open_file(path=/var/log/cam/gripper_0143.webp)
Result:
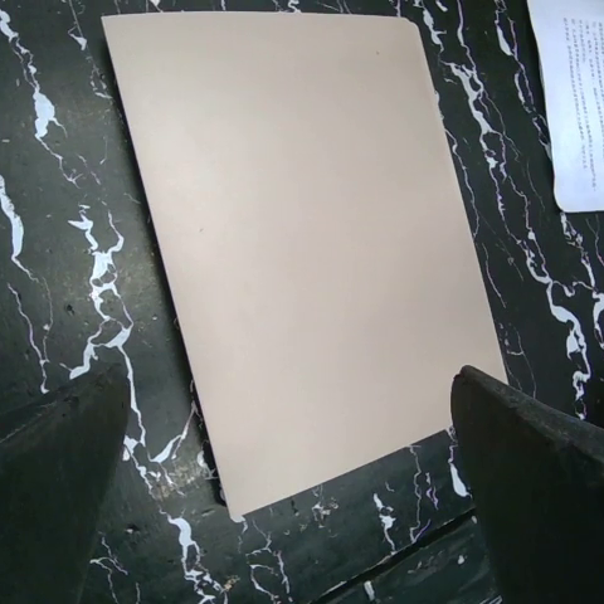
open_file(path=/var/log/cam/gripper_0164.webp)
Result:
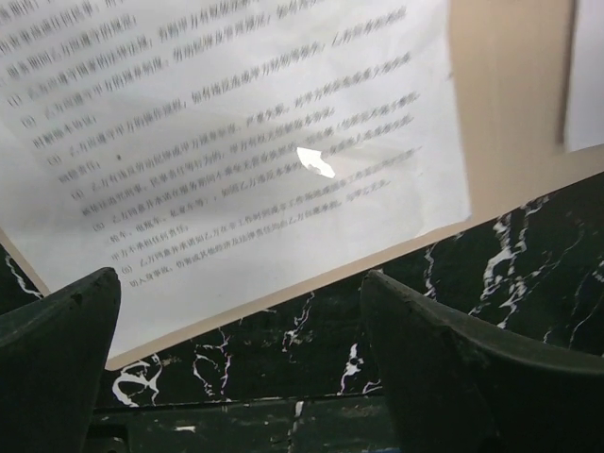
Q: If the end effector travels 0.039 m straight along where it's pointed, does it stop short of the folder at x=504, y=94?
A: yep
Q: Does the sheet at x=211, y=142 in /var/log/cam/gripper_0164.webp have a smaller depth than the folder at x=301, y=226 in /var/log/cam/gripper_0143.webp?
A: yep
